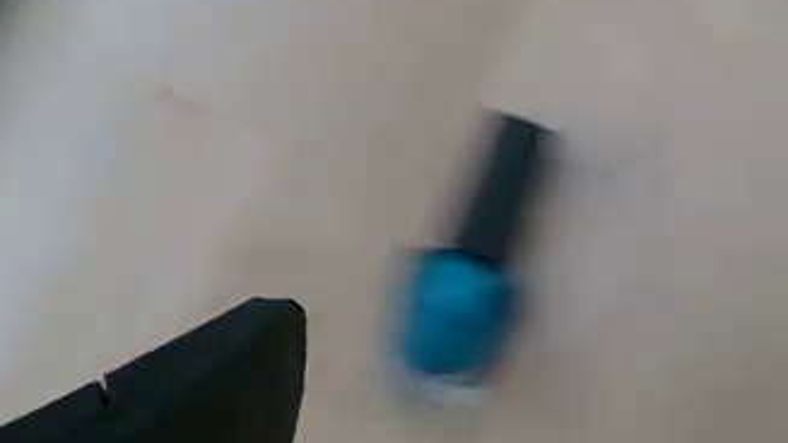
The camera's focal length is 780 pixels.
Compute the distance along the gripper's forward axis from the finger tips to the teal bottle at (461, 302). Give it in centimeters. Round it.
5
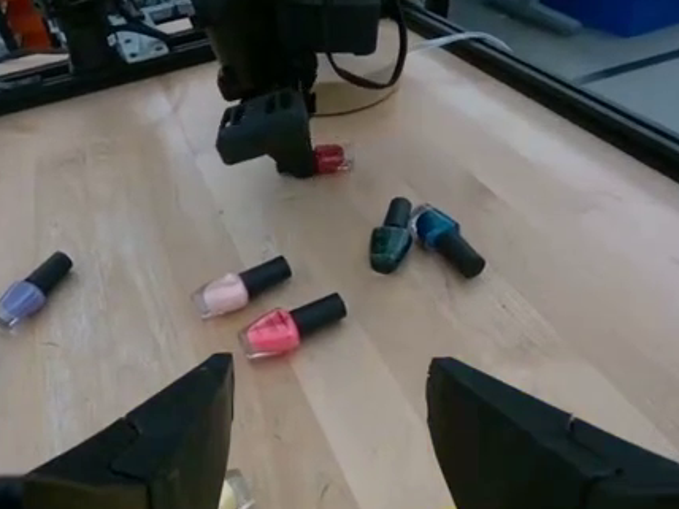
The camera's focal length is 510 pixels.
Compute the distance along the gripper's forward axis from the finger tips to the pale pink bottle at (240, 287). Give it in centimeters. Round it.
19
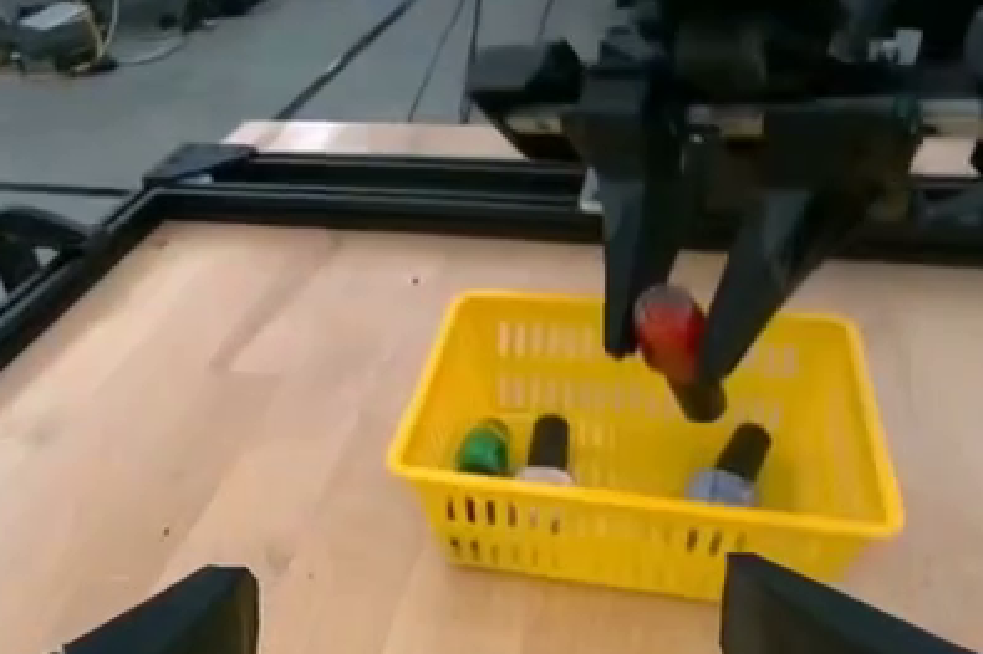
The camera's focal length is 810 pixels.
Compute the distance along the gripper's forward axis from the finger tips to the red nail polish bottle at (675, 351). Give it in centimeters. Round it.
13
